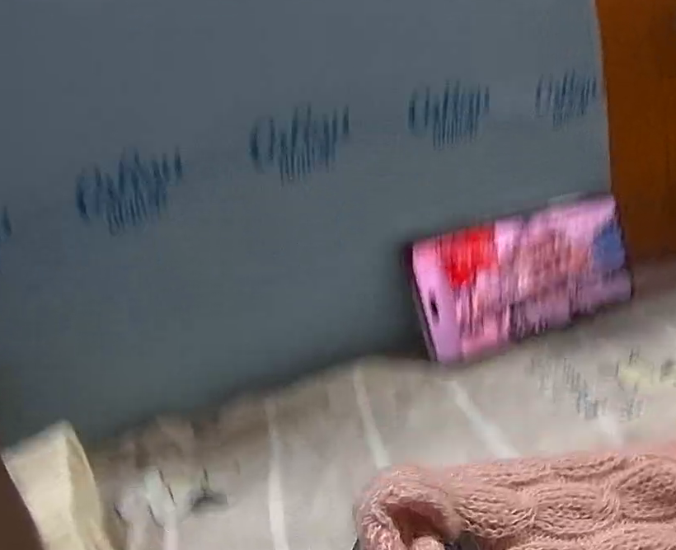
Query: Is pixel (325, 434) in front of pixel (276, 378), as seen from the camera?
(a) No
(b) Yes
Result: b
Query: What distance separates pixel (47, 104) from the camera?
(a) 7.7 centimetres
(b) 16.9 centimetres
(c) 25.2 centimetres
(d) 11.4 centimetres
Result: c
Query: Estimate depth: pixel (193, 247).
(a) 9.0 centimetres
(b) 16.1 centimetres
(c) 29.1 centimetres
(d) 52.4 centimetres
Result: c
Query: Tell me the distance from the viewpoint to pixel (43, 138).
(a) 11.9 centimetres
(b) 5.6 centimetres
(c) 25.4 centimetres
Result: c
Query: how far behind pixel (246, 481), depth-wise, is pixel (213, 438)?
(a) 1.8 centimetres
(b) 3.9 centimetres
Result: b
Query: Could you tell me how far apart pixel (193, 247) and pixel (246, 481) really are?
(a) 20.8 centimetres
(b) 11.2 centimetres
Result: b
